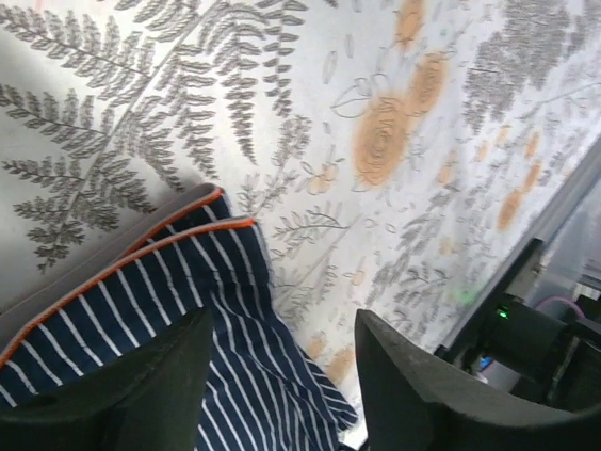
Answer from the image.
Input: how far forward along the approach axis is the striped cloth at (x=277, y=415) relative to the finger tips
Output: The along-axis distance from the fingertips to the striped cloth at (x=277, y=415) works out to 1.2 cm.
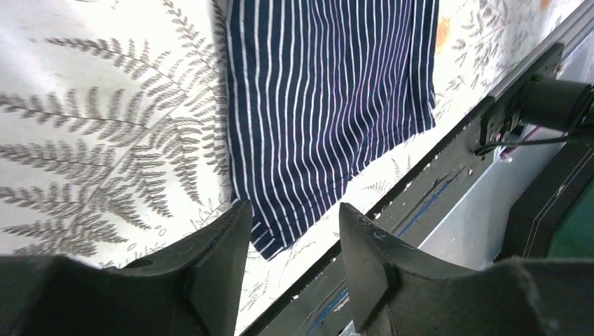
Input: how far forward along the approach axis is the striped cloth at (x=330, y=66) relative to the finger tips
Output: The along-axis distance from the fingertips to the striped cloth at (x=330, y=66) works out to 9.4 cm.
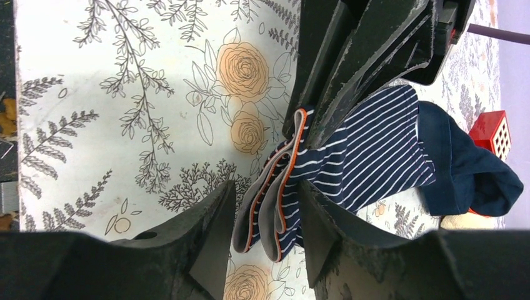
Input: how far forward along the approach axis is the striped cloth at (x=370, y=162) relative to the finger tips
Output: The along-axis distance from the fingertips to the striped cloth at (x=370, y=162) works out to 5.6 cm.
